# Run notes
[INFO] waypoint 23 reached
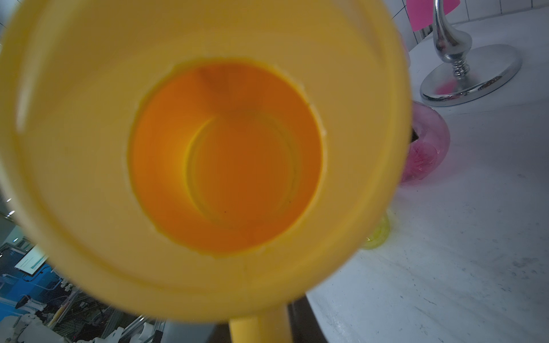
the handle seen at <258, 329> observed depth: 5.9 cm
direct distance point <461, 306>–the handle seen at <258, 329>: 30.7 cm
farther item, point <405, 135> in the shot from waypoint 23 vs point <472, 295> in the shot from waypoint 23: point <472, 295> in the shot from waypoint 23
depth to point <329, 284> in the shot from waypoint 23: 35.1 cm
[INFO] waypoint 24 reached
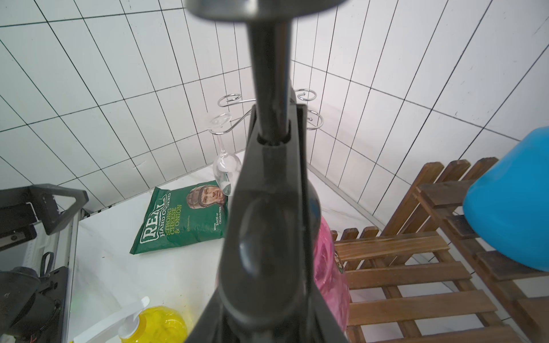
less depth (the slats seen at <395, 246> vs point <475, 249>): point <475, 249>
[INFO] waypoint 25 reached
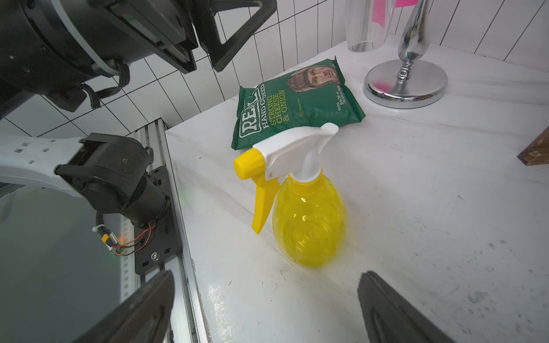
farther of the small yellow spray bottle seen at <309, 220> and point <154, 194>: point <154, 194>
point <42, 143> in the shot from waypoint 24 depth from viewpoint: 48.6 cm
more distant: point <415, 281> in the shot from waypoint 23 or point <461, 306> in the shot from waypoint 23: point <415, 281> in the shot from waypoint 23
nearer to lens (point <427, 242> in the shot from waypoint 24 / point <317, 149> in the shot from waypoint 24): point <427, 242> in the shot from waypoint 24
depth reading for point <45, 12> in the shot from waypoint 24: 38.5 cm
